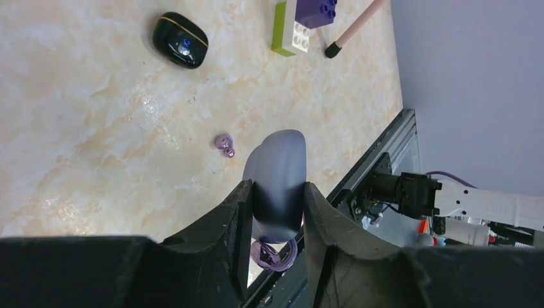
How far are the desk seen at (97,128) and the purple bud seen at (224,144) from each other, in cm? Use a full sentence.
distance from the desk seen at (97,128) to the purple bud seen at (224,144) is roughly 13 centimeters

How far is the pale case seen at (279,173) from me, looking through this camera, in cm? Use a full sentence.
Along the camera's viewing axis, the pale case seen at (279,173) is 14 centimeters out.

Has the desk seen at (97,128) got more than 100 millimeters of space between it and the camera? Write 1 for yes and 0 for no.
1

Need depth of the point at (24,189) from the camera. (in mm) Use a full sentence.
The point at (24,189) is at a depth of 210 millimeters.

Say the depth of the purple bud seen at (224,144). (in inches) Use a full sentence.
From the viewpoint of this photo, the purple bud seen at (224,144) is 13 inches away.

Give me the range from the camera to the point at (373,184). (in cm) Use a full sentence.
From the viewpoint of this photo, the point at (373,184) is 61 centimeters away.

